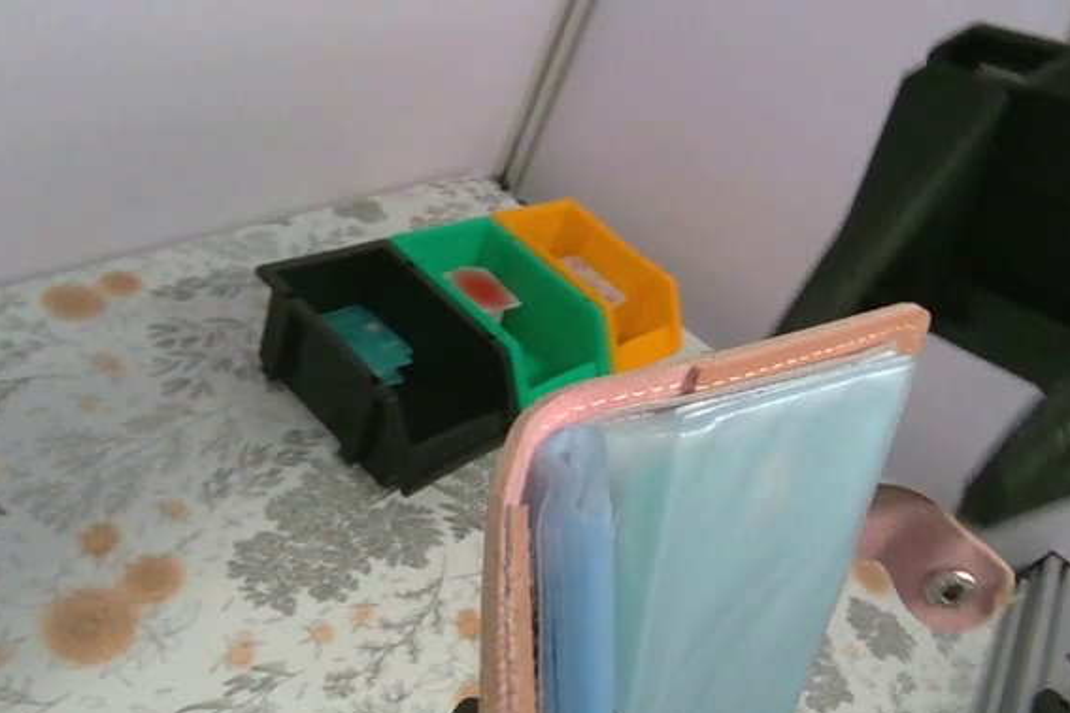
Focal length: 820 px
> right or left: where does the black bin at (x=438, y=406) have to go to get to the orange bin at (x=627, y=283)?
right
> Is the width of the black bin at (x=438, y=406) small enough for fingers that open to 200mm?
yes
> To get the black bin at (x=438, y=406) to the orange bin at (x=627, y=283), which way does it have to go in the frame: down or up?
up
